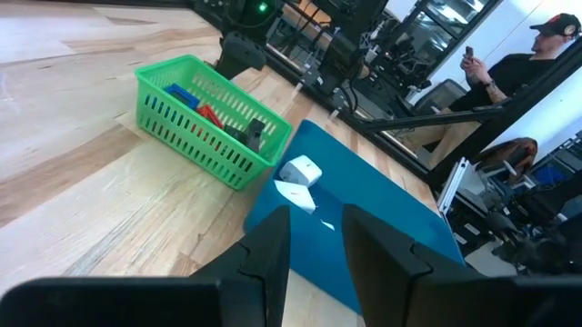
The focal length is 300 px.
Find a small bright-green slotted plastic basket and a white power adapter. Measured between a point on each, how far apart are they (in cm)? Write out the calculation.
Small bright-green slotted plastic basket: pixel (168, 119), depth ≈ 28.3 cm
White power adapter: pixel (300, 173), depth ≈ 36.4 cm
Offset across the image ≈ 14.0 cm
Depth offset = 36.4 − 28.3 = 8.1 cm
Distance = √(offset across the image² + depth offset²) = √(14.0² + 8.1²) = 16.2 cm
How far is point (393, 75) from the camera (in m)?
2.047
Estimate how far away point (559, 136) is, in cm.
403.4
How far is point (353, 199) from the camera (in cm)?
43.2
